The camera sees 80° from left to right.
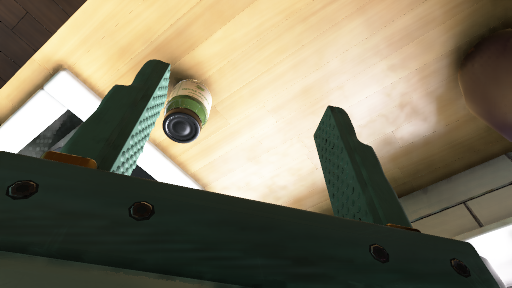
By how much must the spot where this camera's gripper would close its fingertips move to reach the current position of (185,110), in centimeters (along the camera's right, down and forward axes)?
(-8.5, -2.2, 23.8)

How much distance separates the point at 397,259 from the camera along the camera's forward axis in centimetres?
6.7

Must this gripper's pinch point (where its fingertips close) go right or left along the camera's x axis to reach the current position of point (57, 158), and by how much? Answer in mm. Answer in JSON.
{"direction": "left", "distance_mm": 44}

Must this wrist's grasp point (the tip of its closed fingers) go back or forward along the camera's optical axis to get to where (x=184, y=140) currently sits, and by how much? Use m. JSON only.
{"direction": "forward", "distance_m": 0.258}

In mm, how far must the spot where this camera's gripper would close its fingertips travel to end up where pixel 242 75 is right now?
309

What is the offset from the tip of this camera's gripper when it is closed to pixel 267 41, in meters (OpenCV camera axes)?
(0.020, -0.120, 0.268)

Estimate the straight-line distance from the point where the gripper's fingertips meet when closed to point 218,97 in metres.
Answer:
0.328

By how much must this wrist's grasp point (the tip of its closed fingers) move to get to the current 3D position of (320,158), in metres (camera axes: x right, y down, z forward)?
(0.035, 0.027, -0.007)

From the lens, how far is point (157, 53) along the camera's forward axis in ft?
1.410

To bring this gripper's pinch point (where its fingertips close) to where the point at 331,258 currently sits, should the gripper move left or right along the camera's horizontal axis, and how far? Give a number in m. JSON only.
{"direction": "right", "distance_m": 0.019}

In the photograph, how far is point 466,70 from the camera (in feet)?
1.356

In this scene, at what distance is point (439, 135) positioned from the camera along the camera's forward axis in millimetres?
513

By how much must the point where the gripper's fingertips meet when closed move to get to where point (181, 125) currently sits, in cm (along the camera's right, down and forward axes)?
(-9.2, -0.3, 24.4)

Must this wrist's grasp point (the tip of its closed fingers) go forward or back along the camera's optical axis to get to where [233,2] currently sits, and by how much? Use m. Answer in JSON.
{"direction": "forward", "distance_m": 0.239}

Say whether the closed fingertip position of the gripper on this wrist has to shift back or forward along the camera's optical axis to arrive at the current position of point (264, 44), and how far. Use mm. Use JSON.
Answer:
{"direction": "forward", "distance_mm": 271}

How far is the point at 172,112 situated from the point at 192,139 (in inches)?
1.78

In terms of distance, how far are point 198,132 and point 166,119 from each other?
0.043 metres

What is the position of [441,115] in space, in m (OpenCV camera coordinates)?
(0.297, -0.046, 0.490)

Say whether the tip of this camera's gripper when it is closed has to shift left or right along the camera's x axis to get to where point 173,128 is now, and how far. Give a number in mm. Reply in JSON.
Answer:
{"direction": "left", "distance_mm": 103}

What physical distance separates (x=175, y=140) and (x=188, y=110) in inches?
1.84
